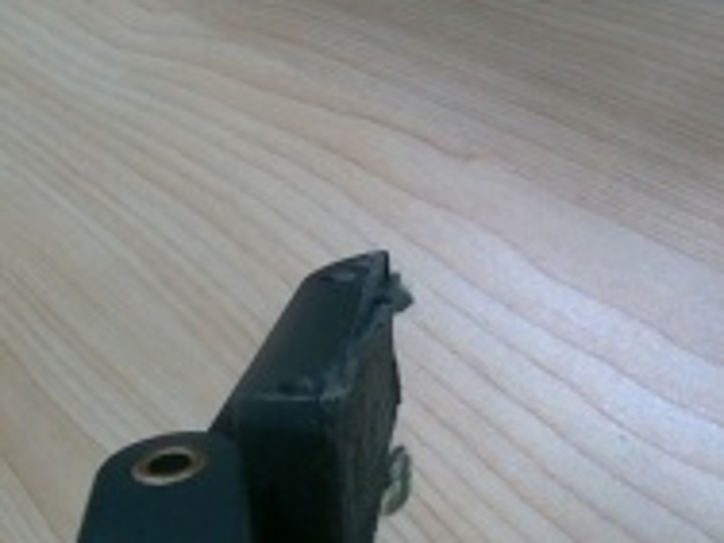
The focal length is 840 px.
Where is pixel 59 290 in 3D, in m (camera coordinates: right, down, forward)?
(-0.090, 0.006, 0.272)

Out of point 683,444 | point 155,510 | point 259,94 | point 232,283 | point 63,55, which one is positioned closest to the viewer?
point 155,510

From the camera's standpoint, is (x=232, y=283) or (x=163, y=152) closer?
(x=232, y=283)

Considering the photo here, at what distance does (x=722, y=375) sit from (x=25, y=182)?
0.800 ft

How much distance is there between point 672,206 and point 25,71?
0.27 m

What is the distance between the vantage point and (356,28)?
270 millimetres

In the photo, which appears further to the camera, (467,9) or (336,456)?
(467,9)

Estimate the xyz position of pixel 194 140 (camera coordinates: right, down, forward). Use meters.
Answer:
(-0.052, -0.042, 0.279)

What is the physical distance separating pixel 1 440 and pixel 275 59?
0.457 feet

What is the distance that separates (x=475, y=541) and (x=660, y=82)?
12.1 cm

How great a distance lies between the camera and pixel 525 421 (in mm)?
178

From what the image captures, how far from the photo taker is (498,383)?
185 millimetres

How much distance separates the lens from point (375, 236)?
0.22 meters

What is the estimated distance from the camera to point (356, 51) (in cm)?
26.5

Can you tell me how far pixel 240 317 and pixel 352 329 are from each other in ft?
0.50

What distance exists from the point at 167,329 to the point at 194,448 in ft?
0.57

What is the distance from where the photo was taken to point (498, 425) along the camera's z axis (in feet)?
0.59

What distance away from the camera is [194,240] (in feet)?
0.84

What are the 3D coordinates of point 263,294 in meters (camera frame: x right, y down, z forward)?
(-0.025, 0.006, 0.232)

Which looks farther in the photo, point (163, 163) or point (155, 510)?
point (163, 163)

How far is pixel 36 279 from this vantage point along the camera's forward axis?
0.28 metres

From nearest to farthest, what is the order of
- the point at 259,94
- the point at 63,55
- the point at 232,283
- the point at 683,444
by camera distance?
the point at 683,444 < the point at 232,283 < the point at 259,94 < the point at 63,55

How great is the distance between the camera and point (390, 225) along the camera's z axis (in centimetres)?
22.3
